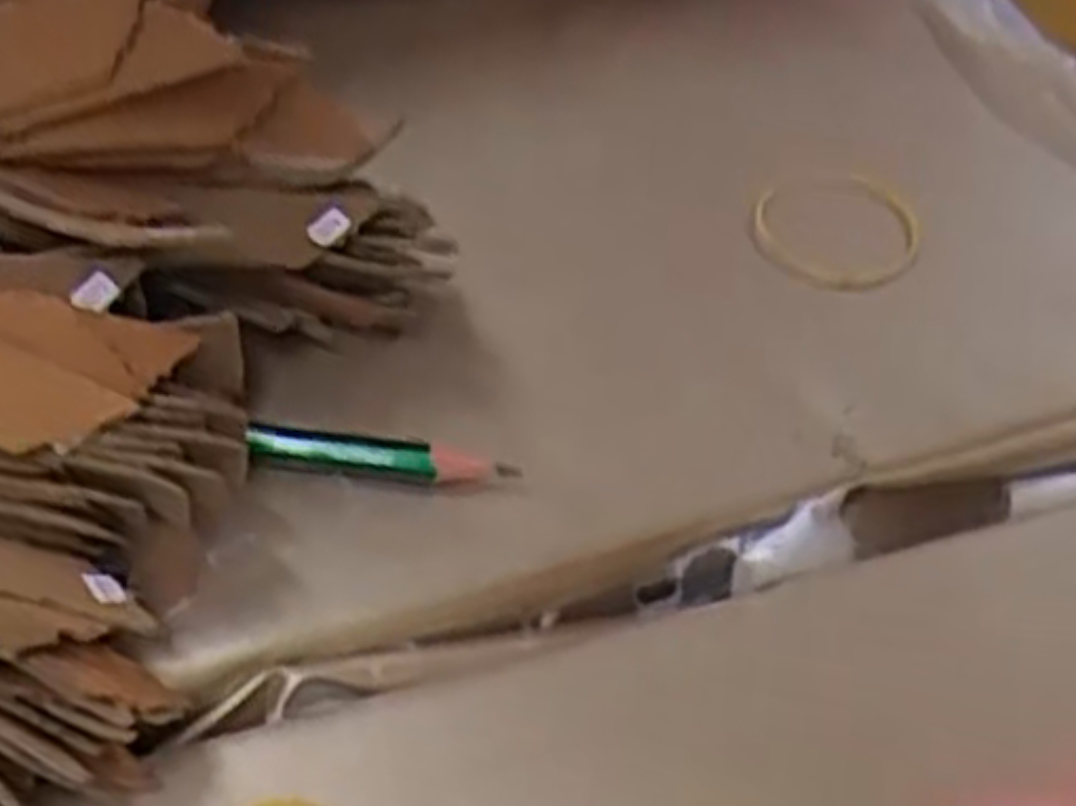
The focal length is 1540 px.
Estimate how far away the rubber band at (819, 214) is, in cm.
36.3
